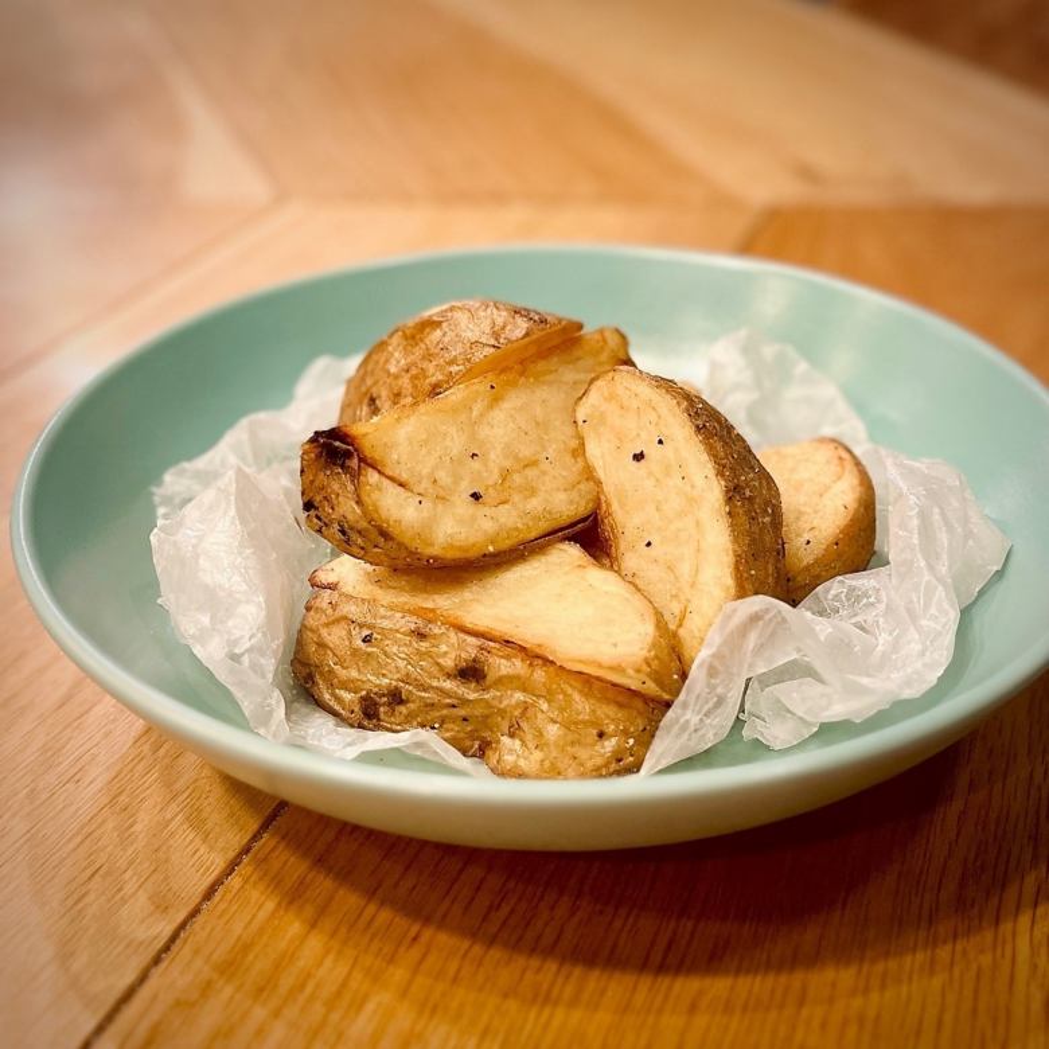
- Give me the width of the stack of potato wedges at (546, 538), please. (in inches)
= 4.5
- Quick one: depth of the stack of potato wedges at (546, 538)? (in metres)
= 0.355
